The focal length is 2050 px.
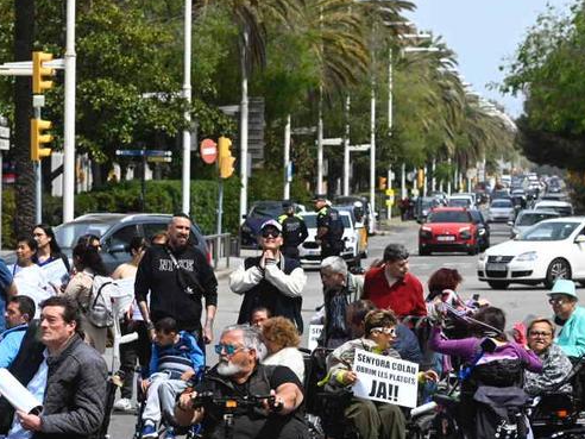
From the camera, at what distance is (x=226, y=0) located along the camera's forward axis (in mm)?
59040

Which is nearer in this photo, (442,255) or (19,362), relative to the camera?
(19,362)

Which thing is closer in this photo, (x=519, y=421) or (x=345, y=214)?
(x=519, y=421)

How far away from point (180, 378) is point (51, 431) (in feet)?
17.6

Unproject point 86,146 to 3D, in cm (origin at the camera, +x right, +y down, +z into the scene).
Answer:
(-517, -182, 5126)

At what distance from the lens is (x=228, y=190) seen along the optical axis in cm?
6267

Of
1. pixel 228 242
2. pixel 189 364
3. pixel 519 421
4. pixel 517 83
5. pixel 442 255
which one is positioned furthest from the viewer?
pixel 517 83

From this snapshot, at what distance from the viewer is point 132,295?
16943 mm

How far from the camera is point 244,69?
60854mm

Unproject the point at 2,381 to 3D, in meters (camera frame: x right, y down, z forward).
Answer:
(-1.55, 0.87, 10.88)

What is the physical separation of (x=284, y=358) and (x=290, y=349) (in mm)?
89

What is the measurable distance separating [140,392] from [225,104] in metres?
52.4

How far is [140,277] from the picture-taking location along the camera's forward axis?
1686 centimetres

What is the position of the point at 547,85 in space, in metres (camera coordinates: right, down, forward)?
(9.58, -5.05, 77.92)

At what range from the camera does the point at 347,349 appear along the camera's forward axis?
1416 centimetres

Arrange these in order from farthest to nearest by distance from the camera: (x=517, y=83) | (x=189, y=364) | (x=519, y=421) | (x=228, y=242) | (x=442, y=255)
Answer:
(x=517, y=83), (x=442, y=255), (x=228, y=242), (x=189, y=364), (x=519, y=421)

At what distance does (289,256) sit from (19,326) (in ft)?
25.2

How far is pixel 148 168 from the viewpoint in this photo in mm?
72177

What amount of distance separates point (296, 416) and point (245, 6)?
155 feet

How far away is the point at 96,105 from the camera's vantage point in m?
50.0

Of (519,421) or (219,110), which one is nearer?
(519,421)

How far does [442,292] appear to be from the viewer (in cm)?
1633

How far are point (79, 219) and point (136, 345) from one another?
16990 millimetres
